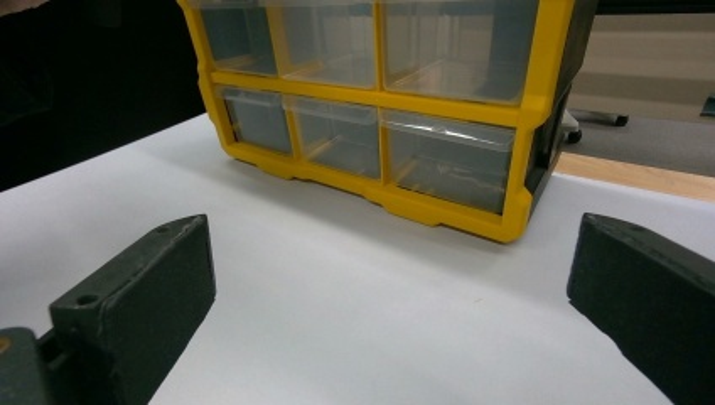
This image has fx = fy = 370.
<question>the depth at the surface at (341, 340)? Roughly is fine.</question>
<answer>248 millimetres</answer>
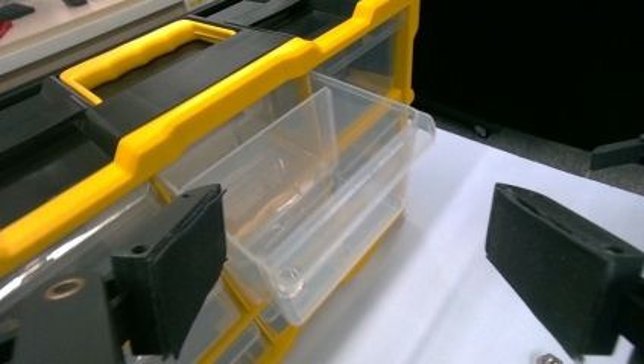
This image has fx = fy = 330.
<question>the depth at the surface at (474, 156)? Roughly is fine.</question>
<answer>547 millimetres</answer>
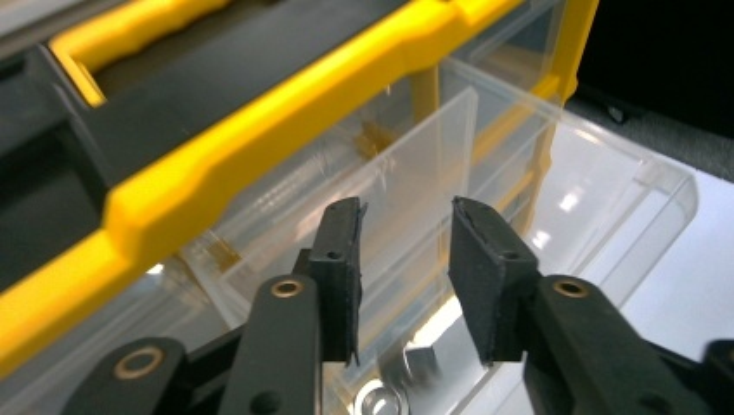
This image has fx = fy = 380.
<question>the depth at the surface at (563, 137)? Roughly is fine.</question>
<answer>124 millimetres</answer>
